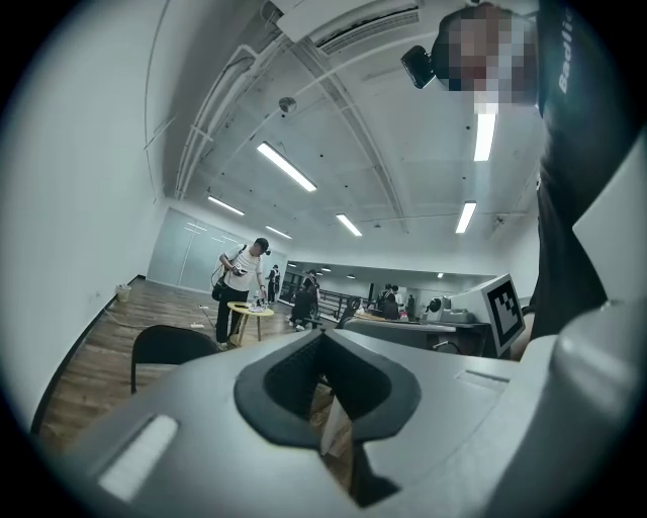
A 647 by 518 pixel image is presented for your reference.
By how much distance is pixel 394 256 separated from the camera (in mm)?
4273

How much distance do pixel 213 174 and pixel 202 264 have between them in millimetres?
2793

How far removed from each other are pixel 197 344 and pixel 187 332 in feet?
0.259

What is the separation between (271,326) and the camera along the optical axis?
3.157 m

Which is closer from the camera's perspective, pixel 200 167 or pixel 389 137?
pixel 389 137

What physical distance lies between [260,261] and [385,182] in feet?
8.729

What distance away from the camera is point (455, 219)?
300.2cm

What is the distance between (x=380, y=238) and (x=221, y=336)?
4544 millimetres

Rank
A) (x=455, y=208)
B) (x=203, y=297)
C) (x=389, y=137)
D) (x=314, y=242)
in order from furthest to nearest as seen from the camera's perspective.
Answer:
(x=314, y=242)
(x=203, y=297)
(x=455, y=208)
(x=389, y=137)

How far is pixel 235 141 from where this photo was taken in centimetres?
245.0

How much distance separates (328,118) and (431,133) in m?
1.498

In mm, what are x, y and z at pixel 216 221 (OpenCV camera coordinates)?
(-3492, -1124, 4478)

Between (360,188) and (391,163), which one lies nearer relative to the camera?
(391,163)

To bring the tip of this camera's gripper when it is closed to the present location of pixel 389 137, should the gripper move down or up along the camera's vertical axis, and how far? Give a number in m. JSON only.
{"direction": "up", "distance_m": 1.777}

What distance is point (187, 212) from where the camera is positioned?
3.759 meters

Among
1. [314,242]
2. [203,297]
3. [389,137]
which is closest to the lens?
[389,137]

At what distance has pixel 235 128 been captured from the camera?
216.9 cm

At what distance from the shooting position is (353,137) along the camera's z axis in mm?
2069

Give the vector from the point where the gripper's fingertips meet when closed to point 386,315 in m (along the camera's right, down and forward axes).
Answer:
(1.302, 1.166, 2.722)

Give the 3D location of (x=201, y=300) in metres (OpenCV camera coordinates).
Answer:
(-3.180, 1.231, 3.370)

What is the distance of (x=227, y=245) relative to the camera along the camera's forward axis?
4809 mm

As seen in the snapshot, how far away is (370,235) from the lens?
185.07 inches

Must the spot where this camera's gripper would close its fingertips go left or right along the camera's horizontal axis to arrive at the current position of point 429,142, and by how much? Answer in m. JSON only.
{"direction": "right", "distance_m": 1.550}

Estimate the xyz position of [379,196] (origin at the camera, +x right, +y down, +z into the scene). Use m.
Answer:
(1.362, -1.363, 3.347)

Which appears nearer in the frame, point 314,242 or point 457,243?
point 457,243

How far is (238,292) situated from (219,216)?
397.3 centimetres

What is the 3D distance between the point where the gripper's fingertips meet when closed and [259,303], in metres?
1.960
